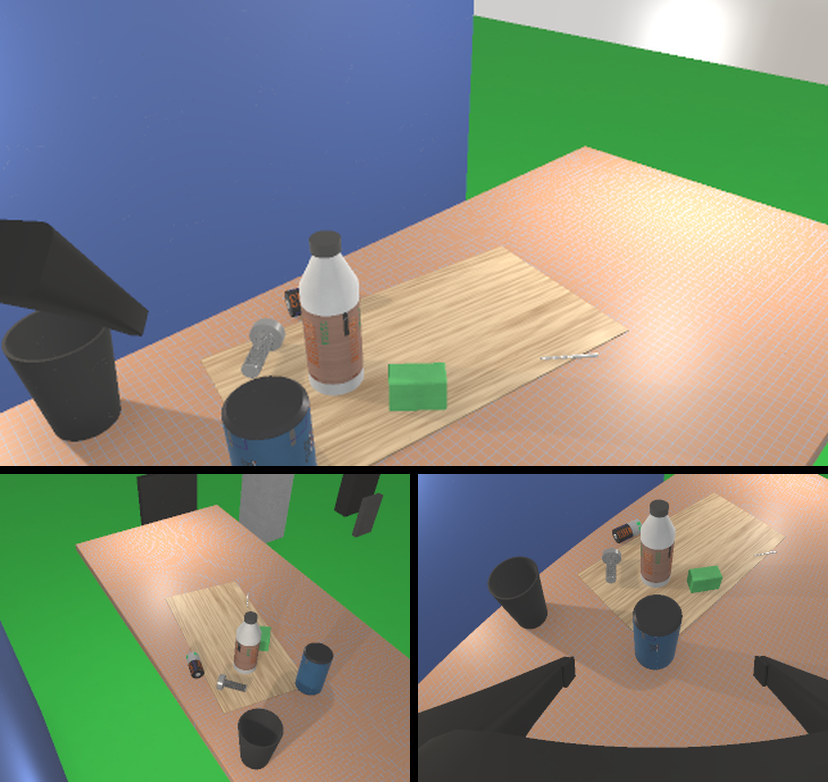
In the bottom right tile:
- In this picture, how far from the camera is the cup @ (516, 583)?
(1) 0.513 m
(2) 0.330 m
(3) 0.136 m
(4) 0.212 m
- (1) 0.513 m
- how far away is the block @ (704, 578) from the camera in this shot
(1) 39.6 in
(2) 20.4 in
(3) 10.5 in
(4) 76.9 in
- (2) 20.4 in
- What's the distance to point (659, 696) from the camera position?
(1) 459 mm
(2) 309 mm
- (1) 459 mm
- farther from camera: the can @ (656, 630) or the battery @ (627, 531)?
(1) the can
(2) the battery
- (2) the battery
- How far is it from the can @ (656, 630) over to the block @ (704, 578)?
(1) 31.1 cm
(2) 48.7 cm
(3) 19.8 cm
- (3) 19.8 cm
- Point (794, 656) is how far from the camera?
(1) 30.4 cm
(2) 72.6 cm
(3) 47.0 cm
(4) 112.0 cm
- (3) 47.0 cm
